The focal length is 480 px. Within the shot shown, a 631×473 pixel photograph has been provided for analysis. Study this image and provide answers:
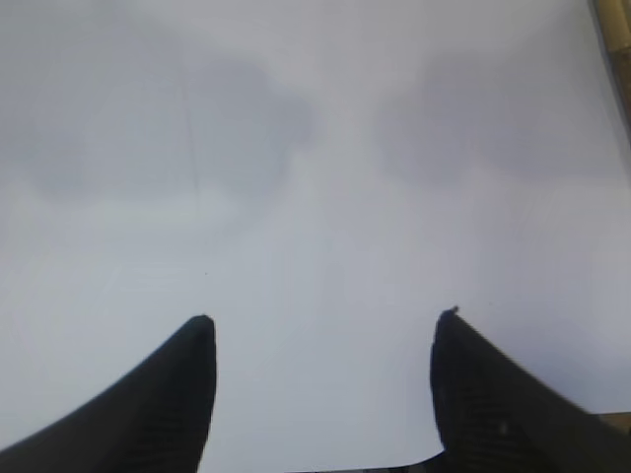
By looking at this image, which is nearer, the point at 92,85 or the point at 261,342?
the point at 92,85

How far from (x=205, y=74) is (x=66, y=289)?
11.9 cm

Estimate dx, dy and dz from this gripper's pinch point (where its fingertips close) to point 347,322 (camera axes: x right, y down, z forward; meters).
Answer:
(0.014, 0.019, 0.122)

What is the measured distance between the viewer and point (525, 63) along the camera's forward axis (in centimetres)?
22.6

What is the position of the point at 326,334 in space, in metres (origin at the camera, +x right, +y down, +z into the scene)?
(0.006, 0.057, 0.242)

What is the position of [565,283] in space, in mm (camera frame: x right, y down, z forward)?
(126, 32, 247)

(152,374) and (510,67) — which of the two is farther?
(510,67)

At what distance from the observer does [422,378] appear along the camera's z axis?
25.0 cm

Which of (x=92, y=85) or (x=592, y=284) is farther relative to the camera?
(x=592, y=284)

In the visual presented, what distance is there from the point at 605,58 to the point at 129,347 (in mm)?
264

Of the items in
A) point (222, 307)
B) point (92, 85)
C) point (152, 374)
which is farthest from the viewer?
point (222, 307)

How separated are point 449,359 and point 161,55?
0.585 feet

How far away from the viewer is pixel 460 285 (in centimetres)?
24.3

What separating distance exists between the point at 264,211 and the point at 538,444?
0.571 feet

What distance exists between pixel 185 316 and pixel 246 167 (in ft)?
0.258

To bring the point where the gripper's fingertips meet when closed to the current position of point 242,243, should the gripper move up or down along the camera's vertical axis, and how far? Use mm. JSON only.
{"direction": "up", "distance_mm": 21}

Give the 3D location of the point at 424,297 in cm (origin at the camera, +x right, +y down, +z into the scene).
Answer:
(5.4, 3.8, 24.3)

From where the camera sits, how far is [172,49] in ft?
0.704

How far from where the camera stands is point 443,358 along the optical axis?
11.0cm

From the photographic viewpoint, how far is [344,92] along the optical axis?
22.3 centimetres

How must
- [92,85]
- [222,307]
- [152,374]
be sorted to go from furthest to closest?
[222,307] > [92,85] > [152,374]

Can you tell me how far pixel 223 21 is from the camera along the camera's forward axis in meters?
0.214

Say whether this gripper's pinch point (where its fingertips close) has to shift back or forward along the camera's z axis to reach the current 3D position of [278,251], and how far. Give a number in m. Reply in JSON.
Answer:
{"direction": "forward", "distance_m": 0.113}

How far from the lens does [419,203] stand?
23.4 centimetres

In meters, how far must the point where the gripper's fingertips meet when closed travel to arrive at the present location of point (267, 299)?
0.120

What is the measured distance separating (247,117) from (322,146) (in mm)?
37

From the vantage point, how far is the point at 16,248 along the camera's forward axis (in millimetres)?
225
